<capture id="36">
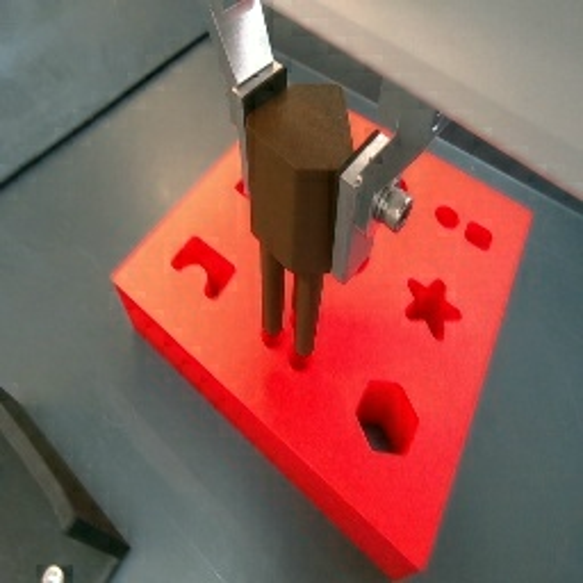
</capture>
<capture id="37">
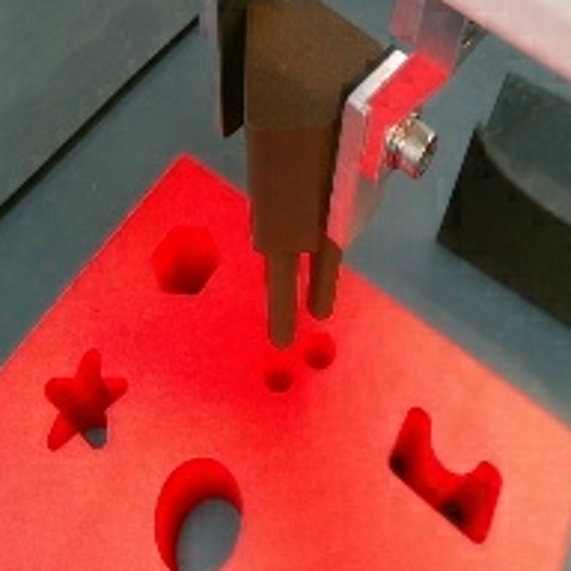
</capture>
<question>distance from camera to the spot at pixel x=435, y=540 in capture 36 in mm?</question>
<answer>219 mm.</answer>
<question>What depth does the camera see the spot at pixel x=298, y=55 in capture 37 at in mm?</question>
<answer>118 mm.</answer>
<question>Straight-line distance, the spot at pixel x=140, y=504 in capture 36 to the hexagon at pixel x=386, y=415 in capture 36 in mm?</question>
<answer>163 mm.</answer>
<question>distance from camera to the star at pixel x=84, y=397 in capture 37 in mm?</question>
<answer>220 mm.</answer>
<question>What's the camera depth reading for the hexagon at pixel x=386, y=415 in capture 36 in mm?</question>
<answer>231 mm.</answer>
